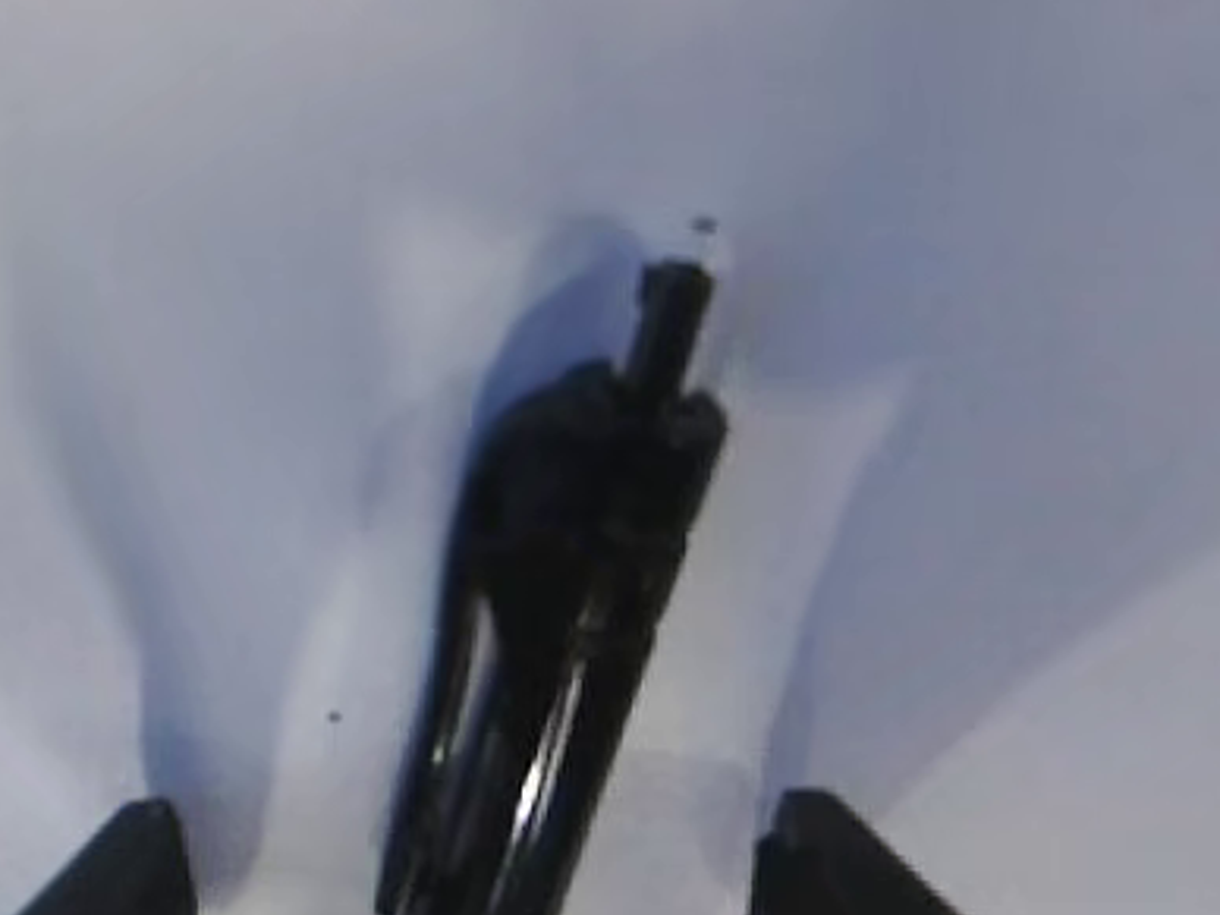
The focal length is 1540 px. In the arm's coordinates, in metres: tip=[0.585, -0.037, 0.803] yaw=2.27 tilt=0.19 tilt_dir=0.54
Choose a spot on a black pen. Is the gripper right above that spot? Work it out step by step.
Black pen: pixel (523, 768)
Going straight down, the gripper lands at: (464, 841)
Offset right in the picture ≈ 0.004 m
Offset up in the picture ≈ 0.011 m
Picture right, in the arm's axes = (cos(yaw), sin(yaw)) = (cos(2.27), sin(2.27)) = (-0.644, 0.765)
Picture up, in the arm's axes = (-sin(yaw), cos(yaw)) = (-0.765, -0.644)
Move = offset right × picture right + offset up × picture up = 0.004 × (-0.644, 0.765) + 0.011 × (-0.765, -0.644) = (-0.011, -0.004) m
New position = tip + move = (0.585, -0.037) + (-0.011, -0.004) = (0.574, -0.041) m
Distance to move = √((-0.011)² + (-0.004)²) = 0.012 m
Lined up (within 0.02 m)? 0.012 < 0.02, so yes
